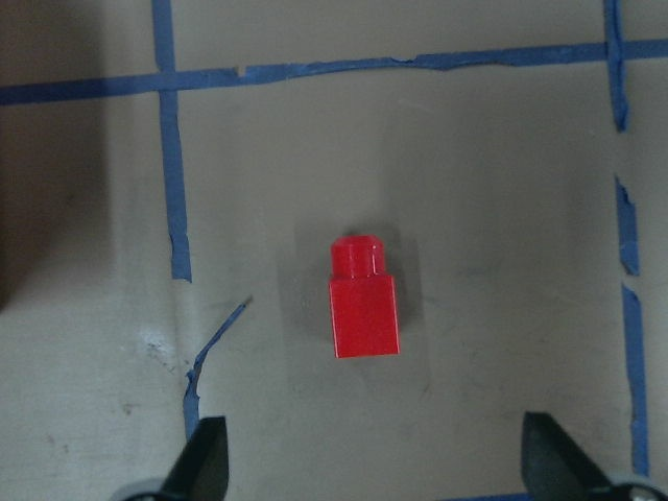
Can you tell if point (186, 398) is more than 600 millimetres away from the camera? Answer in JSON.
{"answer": false}
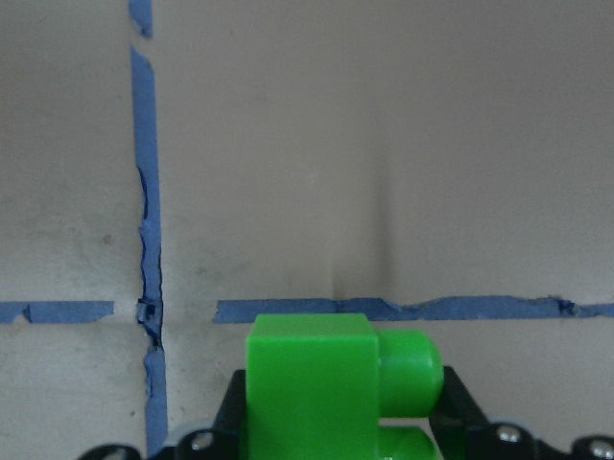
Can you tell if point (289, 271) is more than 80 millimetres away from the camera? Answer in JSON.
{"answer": true}
